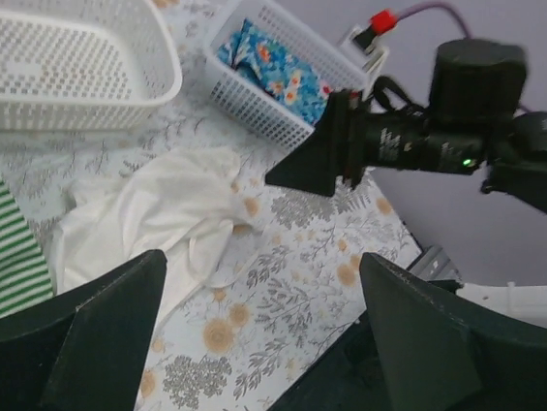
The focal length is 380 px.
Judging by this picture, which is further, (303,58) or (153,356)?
(303,58)

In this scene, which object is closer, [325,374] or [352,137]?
[352,137]

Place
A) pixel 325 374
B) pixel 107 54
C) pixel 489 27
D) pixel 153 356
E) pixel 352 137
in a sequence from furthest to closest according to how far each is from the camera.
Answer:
1. pixel 489 27
2. pixel 107 54
3. pixel 325 374
4. pixel 153 356
5. pixel 352 137

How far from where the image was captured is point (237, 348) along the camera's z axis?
47.9 centimetres

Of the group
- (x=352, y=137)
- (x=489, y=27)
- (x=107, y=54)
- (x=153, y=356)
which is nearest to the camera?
(x=352, y=137)

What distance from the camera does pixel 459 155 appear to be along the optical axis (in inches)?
13.74

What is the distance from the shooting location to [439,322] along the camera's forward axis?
0.084 meters

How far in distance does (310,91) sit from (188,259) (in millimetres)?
409

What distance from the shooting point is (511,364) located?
59 mm

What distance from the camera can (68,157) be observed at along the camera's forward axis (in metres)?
0.474

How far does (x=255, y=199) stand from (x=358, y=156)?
0.272m

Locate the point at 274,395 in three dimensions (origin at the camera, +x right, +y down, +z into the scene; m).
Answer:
(0.001, 0.241, 0.477)

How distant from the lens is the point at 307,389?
50.6cm

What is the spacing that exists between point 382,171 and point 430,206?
0.128 metres

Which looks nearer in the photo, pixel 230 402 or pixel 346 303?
pixel 230 402

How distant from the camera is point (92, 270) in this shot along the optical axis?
40.4 centimetres

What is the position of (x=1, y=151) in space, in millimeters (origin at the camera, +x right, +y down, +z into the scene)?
(-318, -63, 433)

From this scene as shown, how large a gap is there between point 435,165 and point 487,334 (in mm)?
322

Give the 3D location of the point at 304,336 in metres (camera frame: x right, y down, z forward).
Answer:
(0.045, 0.189, 0.543)

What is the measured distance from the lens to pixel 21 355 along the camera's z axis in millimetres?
62

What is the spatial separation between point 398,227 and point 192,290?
48.3 centimetres

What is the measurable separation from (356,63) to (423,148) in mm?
513

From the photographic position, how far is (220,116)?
654 millimetres
